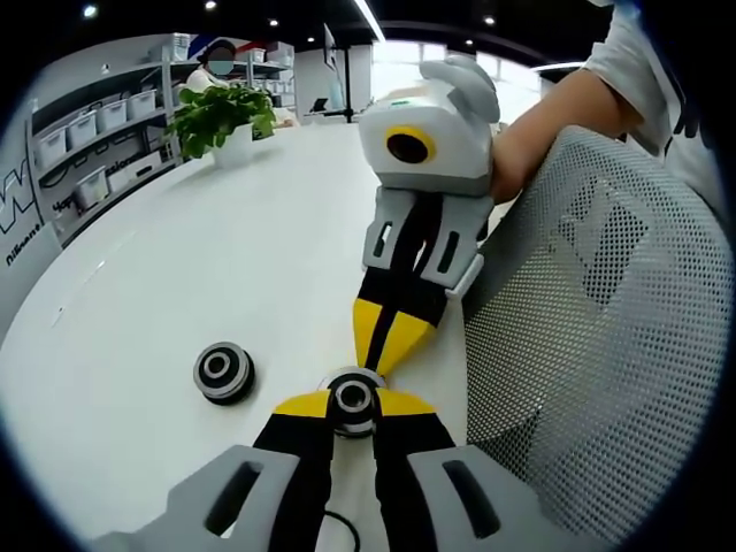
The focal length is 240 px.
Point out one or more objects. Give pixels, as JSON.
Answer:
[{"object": "dark ring", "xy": [199, 375]}]

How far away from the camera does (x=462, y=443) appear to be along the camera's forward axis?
11.3cm

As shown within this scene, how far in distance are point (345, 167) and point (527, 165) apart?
43.0cm

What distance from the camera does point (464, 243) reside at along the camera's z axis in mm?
131

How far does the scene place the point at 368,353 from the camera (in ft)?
0.473

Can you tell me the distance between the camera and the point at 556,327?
12.5 cm

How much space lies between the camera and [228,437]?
0.110m

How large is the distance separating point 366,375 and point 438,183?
120 millimetres

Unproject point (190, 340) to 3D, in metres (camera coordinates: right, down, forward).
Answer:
(-0.146, 0.051, 0.163)

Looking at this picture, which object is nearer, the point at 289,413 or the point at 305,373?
the point at 289,413

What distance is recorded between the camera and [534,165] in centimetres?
15.6

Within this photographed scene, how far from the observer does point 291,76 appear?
300.9cm

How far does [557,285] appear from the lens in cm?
13.4

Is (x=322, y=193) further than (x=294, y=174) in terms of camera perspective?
No

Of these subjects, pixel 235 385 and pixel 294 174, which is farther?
pixel 294 174

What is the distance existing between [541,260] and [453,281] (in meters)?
0.094

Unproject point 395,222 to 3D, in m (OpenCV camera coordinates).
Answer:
(0.020, -0.038, 0.155)

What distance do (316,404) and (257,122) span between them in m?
0.723
